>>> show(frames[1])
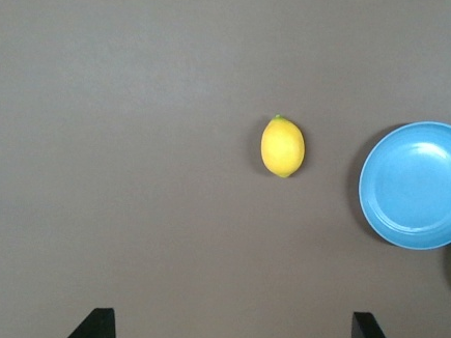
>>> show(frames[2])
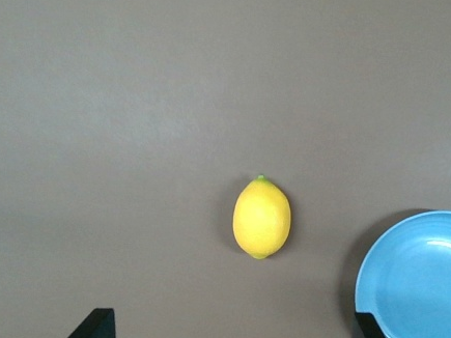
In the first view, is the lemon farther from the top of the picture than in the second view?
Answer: No
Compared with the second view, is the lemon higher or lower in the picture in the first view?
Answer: Higher
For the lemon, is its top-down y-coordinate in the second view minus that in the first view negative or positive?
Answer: Positive
